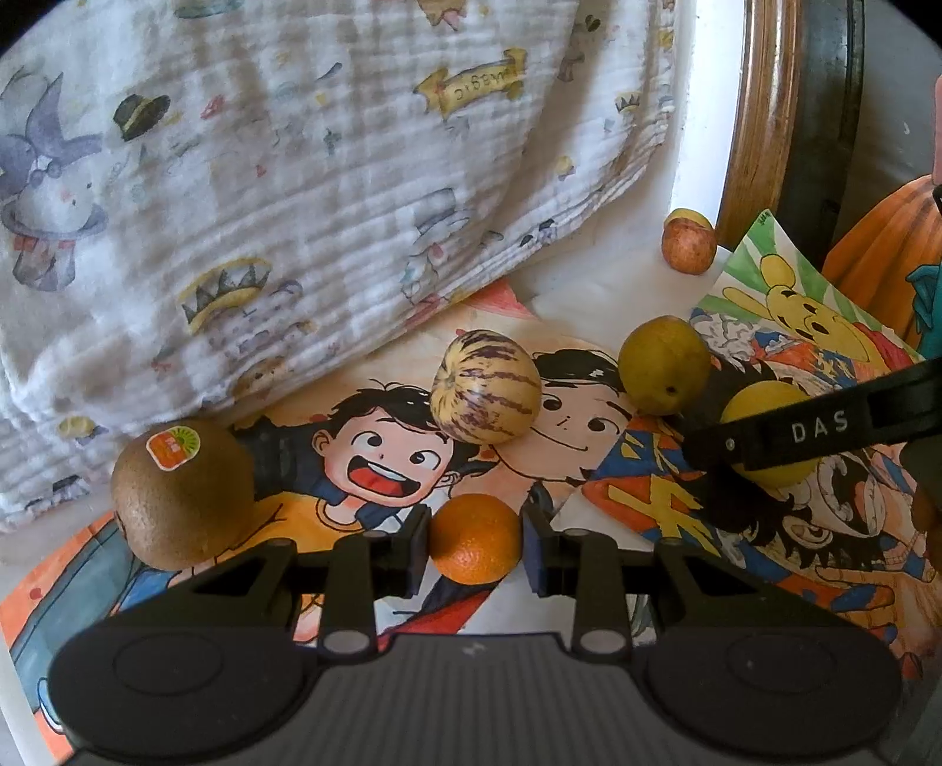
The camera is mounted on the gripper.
If a robot wrongly reported which side of the orange @ <476, 541> the yellow fruit @ <665, 365> is on, what did it report, right or left?
Answer:
left
Want the yellow fruit @ <665, 365> farther from the image centre? Push it from which side, right or left?
Answer:
left
Suppose someone rolled the small brown fruit @ <181, 482> directly at the striped tan melon. Would it head toward the right or left of the photo?
Answer:
right
After swapping the positions of the small brown fruit @ <181, 482> and the striped tan melon in an editor, which side of the small brown fruit @ <181, 482> is the striped tan melon on, right or left?
Answer:
left
If they were matching objects, which would take up fewer pixels in this wrist-camera shot, the small brown fruit @ <181, 482> or the striped tan melon?
Answer:
the striped tan melon
If you rotated this photo by 180 degrees, would the orange @ <476, 541> be the lower of the two, compared with the striped tan melon?
Answer:
no
